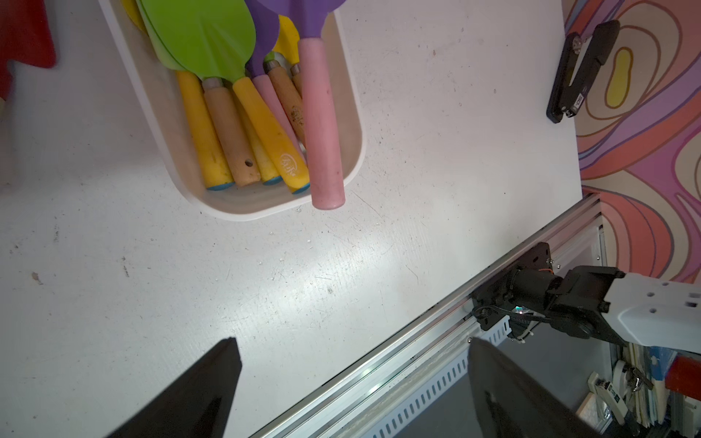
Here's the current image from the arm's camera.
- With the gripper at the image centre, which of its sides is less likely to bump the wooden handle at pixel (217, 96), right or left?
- right
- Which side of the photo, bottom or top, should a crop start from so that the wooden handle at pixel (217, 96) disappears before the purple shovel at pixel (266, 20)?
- bottom
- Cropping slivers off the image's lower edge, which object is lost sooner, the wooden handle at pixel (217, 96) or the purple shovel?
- the wooden handle
